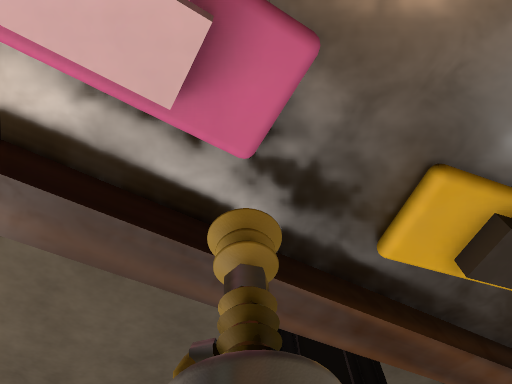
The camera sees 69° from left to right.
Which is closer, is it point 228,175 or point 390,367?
point 228,175

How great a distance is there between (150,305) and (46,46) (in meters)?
1.542

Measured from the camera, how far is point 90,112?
0.950 ft

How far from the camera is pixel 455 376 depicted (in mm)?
457

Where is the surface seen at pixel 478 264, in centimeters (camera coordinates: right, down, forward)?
(20.6, 6.7, 34.2)

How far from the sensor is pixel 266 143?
0.313 metres

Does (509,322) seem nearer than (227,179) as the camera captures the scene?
No

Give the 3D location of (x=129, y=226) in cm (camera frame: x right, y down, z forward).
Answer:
(-10.3, 2.8, 30.2)

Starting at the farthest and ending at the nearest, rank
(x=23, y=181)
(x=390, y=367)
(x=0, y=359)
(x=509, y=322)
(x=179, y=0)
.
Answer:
(x=390, y=367)
(x=0, y=359)
(x=509, y=322)
(x=23, y=181)
(x=179, y=0)

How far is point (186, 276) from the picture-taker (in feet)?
1.105

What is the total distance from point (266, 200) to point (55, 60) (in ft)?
0.651

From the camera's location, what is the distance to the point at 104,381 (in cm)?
189.8

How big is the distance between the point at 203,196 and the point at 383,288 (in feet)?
0.771

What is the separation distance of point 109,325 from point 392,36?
1.740m

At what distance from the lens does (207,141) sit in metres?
0.289

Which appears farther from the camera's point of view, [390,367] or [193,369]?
[390,367]

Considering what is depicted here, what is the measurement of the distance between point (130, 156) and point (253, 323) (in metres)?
0.257

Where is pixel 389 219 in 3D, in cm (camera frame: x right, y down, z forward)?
(13.2, 2.7, 36.6)

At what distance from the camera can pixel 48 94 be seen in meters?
0.280

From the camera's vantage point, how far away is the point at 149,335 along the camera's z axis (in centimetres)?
171.9

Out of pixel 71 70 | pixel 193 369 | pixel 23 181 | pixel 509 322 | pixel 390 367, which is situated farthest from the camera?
pixel 390 367

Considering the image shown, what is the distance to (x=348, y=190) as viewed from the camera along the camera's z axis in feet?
1.129

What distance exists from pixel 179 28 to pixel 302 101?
115 millimetres
